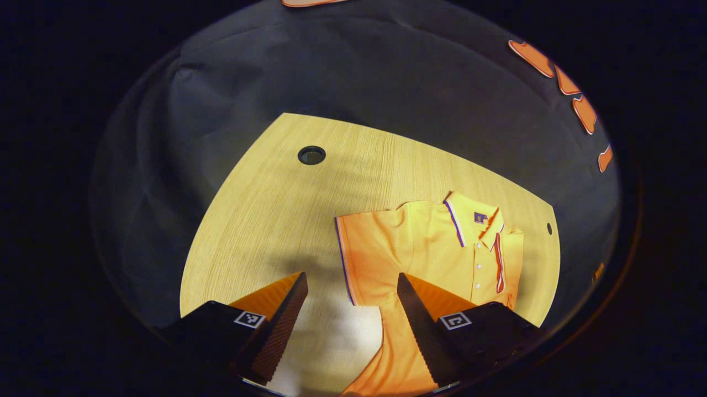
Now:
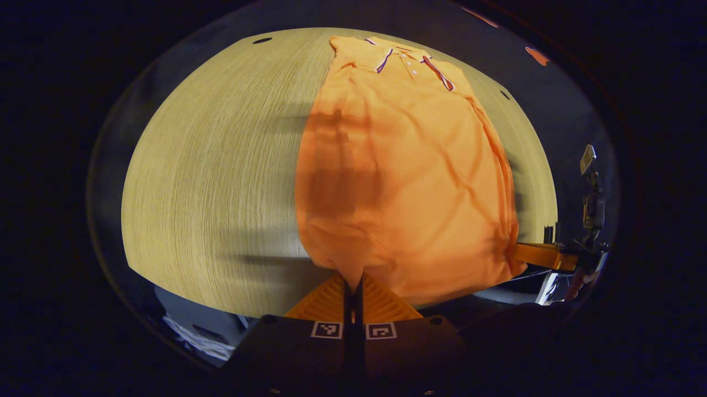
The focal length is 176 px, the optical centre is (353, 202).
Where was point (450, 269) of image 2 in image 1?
out of view
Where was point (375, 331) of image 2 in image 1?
on the gripper
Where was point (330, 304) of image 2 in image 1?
on the gripper
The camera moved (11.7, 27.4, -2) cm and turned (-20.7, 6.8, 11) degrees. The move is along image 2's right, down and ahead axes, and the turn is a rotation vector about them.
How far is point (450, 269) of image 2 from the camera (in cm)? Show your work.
Same point in image 1: out of view, so can't triangulate
Depth ≈ 17.7 cm
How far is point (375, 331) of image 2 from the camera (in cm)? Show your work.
Same point in image 1: it moves with the camera, so can't triangulate
Depth ≈ 6.1 cm
